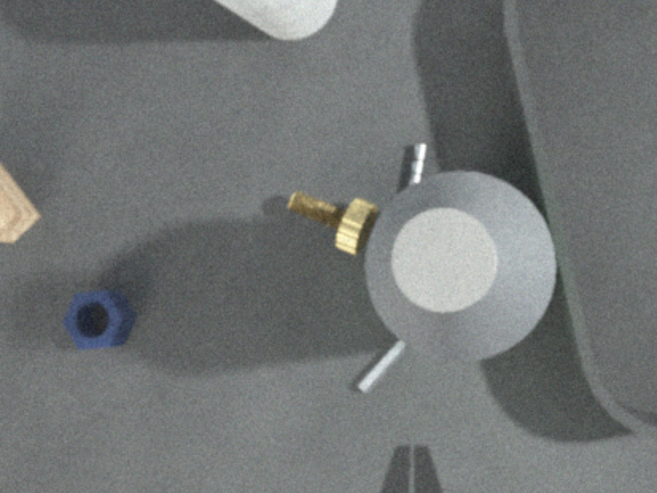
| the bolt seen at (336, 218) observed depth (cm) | 39.2 |
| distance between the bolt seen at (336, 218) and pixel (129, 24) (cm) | 18.1 |
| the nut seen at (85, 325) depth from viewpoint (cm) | 43.7 |
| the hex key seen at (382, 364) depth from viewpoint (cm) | 39.3 |
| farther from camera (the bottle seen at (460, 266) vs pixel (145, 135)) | pixel (145, 135) |
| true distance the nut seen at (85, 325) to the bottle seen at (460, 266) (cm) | 29.3 |
